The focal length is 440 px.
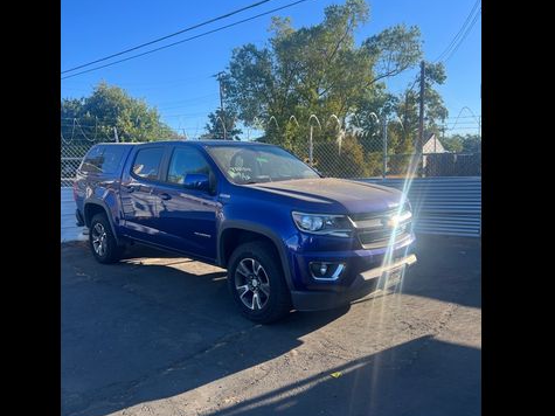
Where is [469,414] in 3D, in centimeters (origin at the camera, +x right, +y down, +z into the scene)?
(124, 134, 288)

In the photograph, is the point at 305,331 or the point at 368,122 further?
the point at 368,122

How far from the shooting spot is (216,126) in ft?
112

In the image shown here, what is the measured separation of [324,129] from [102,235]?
2707cm

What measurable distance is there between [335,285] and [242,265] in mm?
1049

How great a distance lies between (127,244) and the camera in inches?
270

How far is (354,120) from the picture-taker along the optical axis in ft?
112

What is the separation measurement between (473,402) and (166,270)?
4.88 meters

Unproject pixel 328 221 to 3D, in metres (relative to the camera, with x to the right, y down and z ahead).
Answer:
(0.47, 0.12, 4.02)

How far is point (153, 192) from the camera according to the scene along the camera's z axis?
5716mm

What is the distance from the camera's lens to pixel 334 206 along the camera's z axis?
4.04 metres

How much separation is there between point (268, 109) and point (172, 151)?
98.3ft

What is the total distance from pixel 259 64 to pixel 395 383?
33.7m

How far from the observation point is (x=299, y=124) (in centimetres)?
3240

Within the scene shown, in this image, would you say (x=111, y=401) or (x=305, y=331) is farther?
(x=305, y=331)

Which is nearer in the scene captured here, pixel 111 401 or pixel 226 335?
pixel 111 401

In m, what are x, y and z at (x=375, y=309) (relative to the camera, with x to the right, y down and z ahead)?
(1.10, 1.13, 4.93)

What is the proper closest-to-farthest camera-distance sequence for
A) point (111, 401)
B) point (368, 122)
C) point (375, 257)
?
point (111, 401)
point (375, 257)
point (368, 122)

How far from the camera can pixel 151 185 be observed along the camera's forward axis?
19.0ft

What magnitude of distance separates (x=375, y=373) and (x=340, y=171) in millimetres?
10020

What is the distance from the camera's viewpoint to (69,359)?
3.84m

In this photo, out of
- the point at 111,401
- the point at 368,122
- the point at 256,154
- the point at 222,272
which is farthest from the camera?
the point at 368,122

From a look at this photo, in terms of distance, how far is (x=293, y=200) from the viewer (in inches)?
163
